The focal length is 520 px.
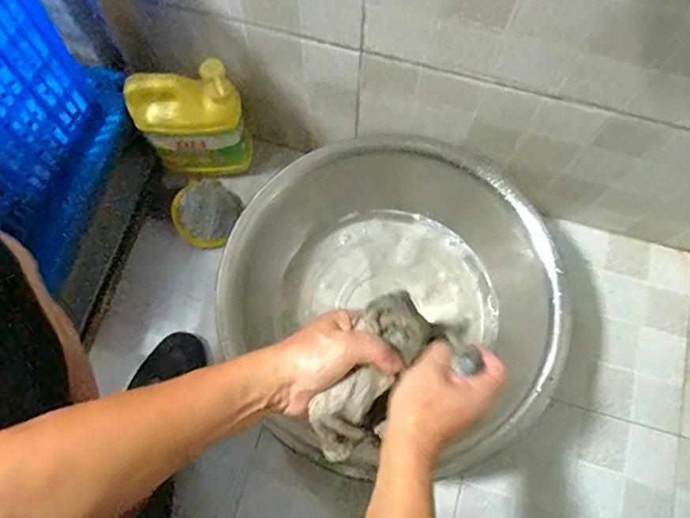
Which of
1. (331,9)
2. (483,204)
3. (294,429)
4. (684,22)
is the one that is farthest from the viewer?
(483,204)

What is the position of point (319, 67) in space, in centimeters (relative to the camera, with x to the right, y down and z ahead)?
(-3.4, -25.3, 69.2)

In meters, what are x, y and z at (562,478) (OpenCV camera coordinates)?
(0.322, 0.324, 0.775)

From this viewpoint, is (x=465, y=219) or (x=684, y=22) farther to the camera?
(x=465, y=219)

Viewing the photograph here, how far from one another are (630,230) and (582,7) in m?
0.468

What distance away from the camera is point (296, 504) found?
2.456 ft

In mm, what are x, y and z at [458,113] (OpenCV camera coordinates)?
(149, -191, 689)

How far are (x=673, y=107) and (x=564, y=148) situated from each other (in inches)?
5.51

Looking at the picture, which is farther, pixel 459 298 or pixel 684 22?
pixel 459 298

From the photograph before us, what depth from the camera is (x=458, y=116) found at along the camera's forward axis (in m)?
0.696

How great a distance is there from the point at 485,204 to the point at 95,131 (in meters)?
0.570

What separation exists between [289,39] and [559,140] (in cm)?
37.0

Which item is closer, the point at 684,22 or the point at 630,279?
the point at 684,22

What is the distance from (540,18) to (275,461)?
659mm

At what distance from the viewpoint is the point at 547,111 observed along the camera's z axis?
25.07 inches

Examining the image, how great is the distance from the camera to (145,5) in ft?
2.073

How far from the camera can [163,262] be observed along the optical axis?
83.3 centimetres

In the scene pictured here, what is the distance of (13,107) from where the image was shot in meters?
0.592

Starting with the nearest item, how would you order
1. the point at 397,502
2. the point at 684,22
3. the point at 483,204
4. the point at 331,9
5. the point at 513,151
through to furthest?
1. the point at 397,502
2. the point at 684,22
3. the point at 331,9
4. the point at 513,151
5. the point at 483,204

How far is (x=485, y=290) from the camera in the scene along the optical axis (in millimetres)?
819

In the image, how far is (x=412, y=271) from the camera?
0.842m

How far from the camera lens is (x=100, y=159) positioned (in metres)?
0.749

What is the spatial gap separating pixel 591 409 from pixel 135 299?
72.5cm
